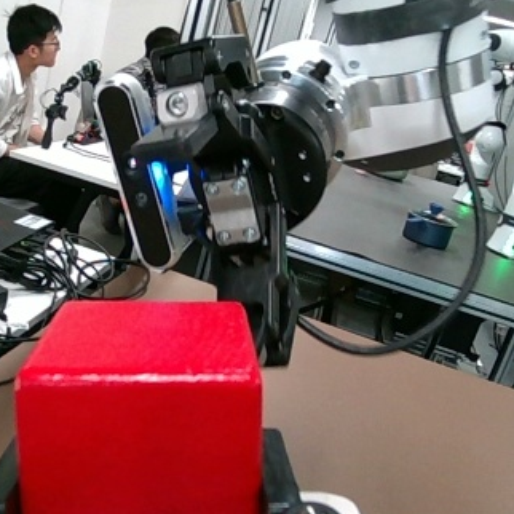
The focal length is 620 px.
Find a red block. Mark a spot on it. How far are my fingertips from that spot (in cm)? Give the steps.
Where the fingertips would meet: pixel (148, 461), depth: about 16.4 cm
Red block: pixel (138, 395), depth: about 12.1 cm
Ahead = object depth - fingertip depth = 12.1 - 16.4 = -4.3 cm
Right of the fingertips: about 0.1 cm
Down from the fingertips: about -2.9 cm
Total distance = sqrt(ahead^2 + right^2 + down^2) = sqrt((-4.3)^2 + 0.1^2 + (-2.9)^2) = 5.2 cm
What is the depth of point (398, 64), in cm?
40.1
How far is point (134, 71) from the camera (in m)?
0.397
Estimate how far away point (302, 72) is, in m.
0.421
